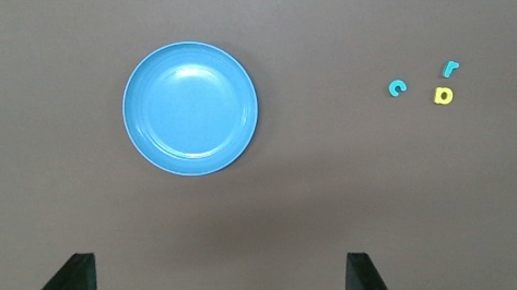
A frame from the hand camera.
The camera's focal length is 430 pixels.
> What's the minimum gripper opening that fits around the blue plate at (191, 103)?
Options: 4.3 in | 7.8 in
7.8 in
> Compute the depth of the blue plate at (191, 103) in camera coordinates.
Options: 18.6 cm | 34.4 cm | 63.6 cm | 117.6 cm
63.6 cm
